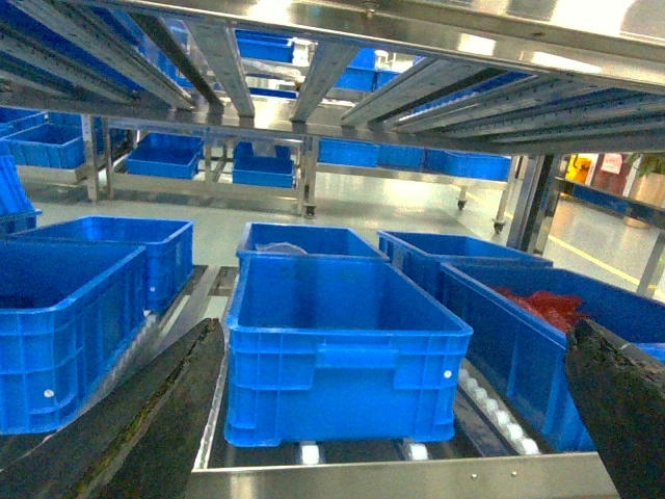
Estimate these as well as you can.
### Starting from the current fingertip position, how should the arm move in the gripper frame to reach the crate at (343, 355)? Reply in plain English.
1.1 cm to the left, 28.7 cm down and 30.3 cm forward, gripper frame.

